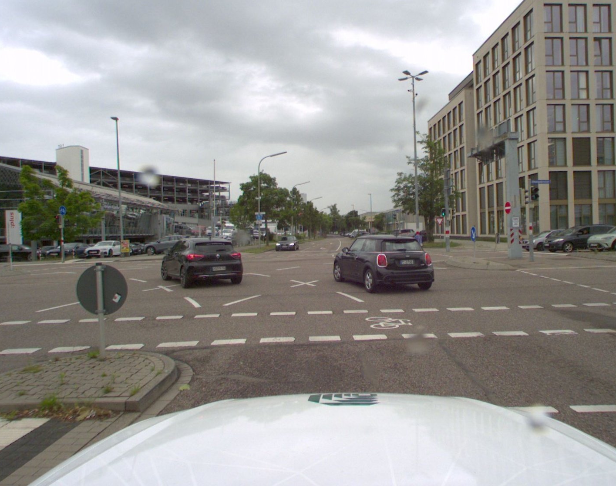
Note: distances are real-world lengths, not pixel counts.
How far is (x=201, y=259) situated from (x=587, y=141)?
45850 millimetres

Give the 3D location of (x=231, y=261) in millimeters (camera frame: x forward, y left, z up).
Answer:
(12106, 2105, -526)

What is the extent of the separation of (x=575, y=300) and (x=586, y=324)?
241 centimetres

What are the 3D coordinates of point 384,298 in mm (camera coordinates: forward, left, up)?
(9529, -1767, -1255)

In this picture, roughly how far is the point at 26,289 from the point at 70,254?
21099 mm

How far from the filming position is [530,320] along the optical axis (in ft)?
22.9

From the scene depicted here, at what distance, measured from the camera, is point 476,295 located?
31.1 feet

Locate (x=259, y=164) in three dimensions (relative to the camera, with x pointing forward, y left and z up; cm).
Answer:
(4119, 462, 753)

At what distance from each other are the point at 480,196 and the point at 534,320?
56.2 metres

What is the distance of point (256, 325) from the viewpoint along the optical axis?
22.9 ft

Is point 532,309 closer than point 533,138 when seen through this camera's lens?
Yes

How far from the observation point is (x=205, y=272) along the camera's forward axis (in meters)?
11.8

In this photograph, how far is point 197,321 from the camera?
25.4ft

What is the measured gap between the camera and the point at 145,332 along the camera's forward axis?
7.03m

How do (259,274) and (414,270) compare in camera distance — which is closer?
(414,270)

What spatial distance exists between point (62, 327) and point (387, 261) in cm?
661

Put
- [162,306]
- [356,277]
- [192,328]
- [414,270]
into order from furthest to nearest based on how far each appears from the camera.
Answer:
[356,277]
[414,270]
[162,306]
[192,328]

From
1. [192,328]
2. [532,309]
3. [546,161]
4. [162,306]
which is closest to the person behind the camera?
[192,328]

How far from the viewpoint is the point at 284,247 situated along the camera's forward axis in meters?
39.2

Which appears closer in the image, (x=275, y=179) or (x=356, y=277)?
(x=356, y=277)

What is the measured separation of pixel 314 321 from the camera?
7.25 m

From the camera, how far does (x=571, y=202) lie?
4230 cm

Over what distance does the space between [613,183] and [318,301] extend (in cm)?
4715
